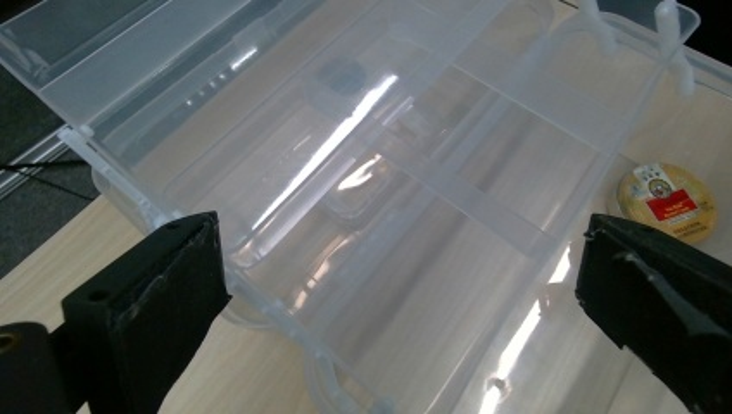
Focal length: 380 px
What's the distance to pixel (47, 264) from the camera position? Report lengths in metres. 0.29 metres
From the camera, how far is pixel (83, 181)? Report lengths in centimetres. 118 centimetres
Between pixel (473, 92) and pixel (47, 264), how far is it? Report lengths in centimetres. 40 centimetres
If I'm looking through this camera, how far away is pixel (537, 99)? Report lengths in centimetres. 37 centimetres
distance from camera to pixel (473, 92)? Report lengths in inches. 15 inches
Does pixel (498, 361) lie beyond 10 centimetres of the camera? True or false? true
